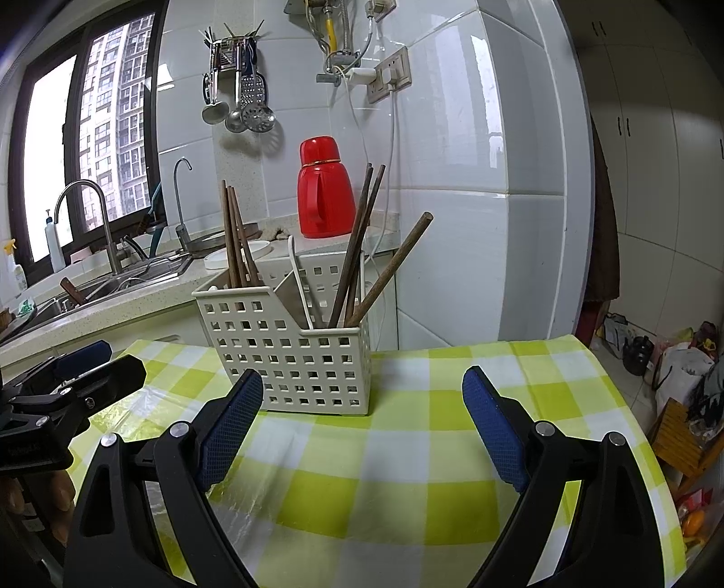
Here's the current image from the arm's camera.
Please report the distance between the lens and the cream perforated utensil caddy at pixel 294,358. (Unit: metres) 0.239 m
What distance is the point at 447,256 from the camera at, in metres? 0.482 m
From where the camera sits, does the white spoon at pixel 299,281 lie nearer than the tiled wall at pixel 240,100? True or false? true
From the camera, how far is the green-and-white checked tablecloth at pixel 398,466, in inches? 8.0 in
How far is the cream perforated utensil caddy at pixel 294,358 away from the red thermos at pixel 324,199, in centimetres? 42.4 cm
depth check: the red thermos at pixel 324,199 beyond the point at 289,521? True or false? true
